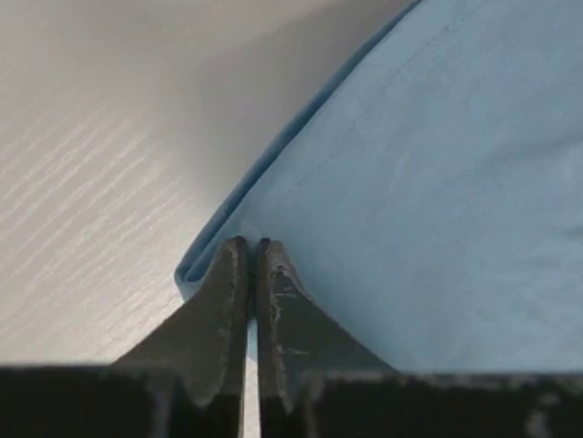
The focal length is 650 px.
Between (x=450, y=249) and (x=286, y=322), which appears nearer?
(x=286, y=322)

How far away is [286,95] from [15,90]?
0.081 meters

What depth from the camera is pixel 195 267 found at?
20.3cm

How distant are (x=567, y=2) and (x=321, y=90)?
0.089 m

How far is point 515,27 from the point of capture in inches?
8.33

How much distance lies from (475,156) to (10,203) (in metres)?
0.155

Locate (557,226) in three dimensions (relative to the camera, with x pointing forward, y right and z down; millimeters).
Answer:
(247, 99, 2)

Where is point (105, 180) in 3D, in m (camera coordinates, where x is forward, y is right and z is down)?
(0.199, -0.058, -0.012)

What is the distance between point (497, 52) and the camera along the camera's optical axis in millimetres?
214

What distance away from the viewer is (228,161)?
0.675 ft

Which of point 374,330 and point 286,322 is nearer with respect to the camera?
point 286,322

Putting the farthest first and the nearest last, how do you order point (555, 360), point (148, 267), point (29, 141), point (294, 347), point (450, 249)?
point (555, 360), point (450, 249), point (148, 267), point (29, 141), point (294, 347)

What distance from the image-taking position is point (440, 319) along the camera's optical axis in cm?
25.2

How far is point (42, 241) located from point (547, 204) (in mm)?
178

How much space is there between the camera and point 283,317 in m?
0.100

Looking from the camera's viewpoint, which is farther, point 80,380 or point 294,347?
point 294,347

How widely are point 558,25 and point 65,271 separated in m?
0.181

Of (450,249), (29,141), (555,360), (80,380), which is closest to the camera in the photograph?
(80,380)

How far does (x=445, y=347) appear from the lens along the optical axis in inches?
10.17

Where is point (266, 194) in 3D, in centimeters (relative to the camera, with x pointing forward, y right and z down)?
(20.5, -0.8, -0.8)

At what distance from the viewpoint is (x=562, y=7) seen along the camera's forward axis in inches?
8.40

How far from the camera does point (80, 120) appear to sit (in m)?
0.191

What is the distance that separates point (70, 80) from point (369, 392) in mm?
174
